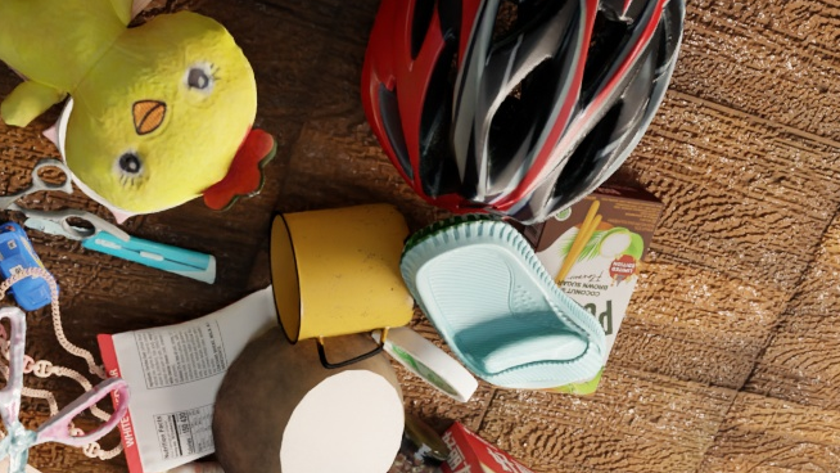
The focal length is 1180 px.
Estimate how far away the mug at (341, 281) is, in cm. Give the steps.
Endpoints: (274, 300), (413, 300)
True size: about 10.6 cm
Size in the image = 413 - 274 = 139 px
Distance from the camera = focal length * true size / size in the image = 1180 * 10.6 / 139 = 90.0 cm
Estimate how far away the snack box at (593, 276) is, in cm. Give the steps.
Endpoints: (525, 230), (615, 340)
True size: about 12.1 cm
Size in the image = sqrt((615 - 525)^2 + (340 - 230)^2) = 142 px
Distance from the camera = focal length * true size / size in the image = 1180 * 12.1 / 142 = 100.5 cm
